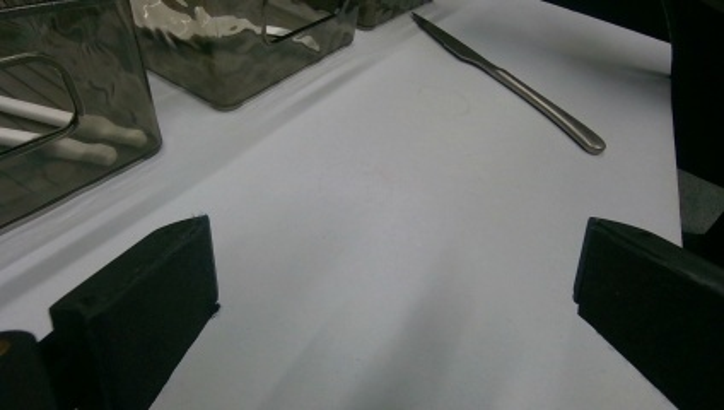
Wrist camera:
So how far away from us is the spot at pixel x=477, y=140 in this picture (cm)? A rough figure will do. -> Around 25 centimetres.
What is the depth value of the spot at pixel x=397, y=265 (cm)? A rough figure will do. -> Looks like 17 centimetres.
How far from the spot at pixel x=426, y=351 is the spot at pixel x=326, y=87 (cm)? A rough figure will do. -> Estimated: 19 centimetres.
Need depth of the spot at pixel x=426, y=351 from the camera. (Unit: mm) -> It's 147 millimetres away.
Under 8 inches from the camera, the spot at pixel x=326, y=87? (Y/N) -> N
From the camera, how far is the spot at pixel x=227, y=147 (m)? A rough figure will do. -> Roughly 0.20 metres.
